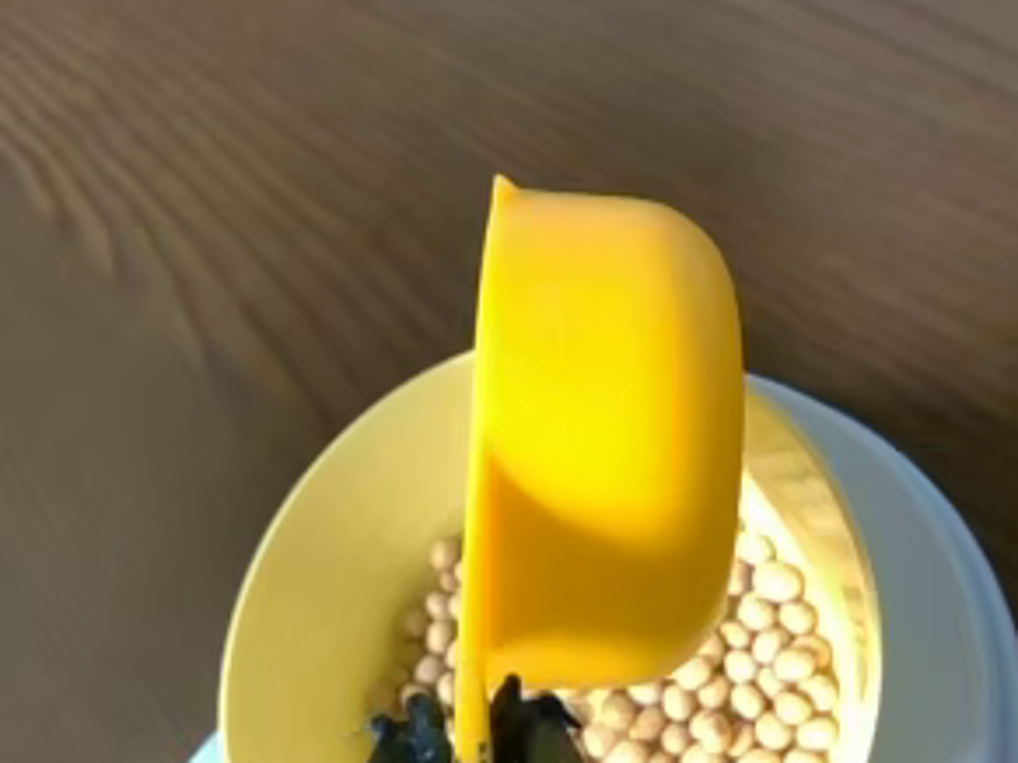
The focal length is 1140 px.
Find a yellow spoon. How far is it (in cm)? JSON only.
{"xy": [606, 386], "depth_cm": 10.8}
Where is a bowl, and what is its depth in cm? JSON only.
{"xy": [344, 572], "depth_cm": 23.5}
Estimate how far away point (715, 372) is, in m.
0.112
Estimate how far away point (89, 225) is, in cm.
45.7
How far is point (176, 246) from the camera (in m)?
0.424
